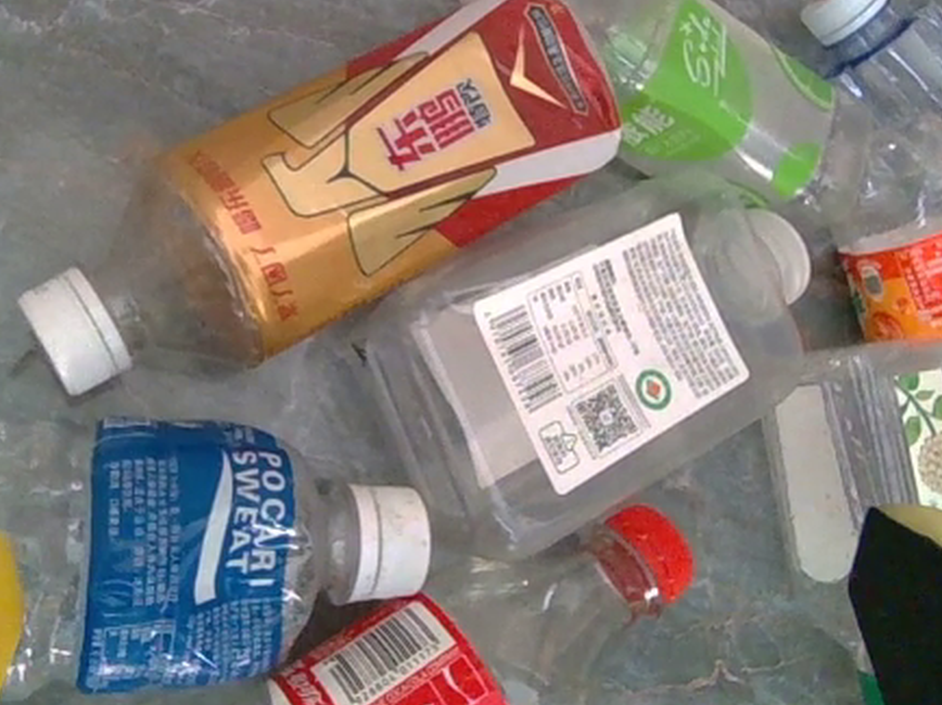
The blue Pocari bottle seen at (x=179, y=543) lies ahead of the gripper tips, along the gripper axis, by 3 inches.
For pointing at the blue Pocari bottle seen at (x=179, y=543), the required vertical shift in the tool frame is down.
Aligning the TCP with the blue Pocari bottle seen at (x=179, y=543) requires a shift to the left.
